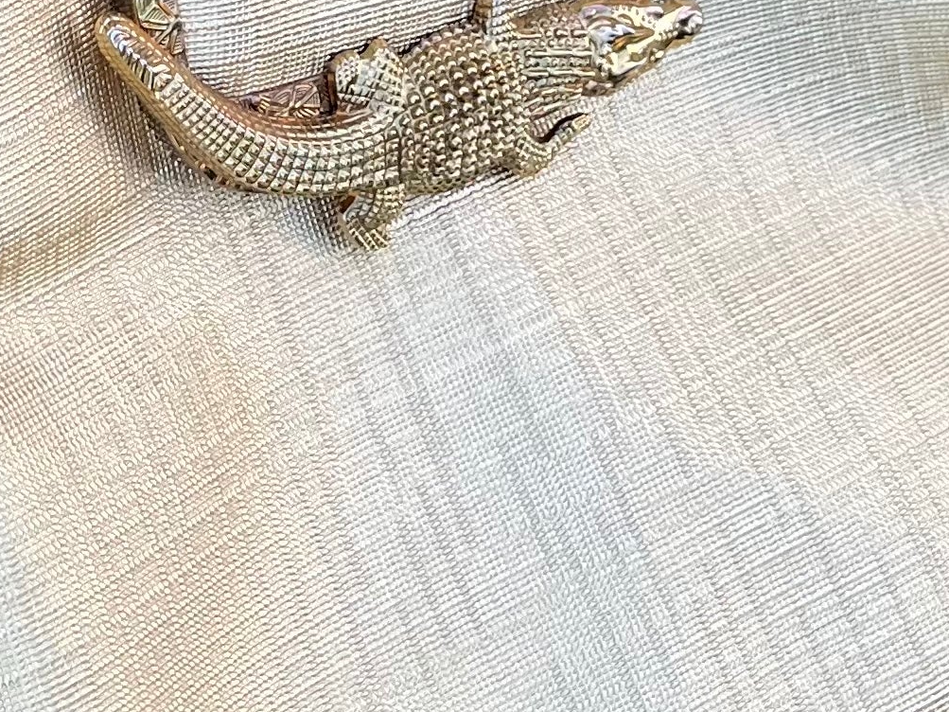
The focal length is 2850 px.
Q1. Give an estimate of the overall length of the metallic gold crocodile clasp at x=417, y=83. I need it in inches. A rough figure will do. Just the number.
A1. 3

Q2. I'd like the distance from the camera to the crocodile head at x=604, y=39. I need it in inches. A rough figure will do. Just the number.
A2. 18

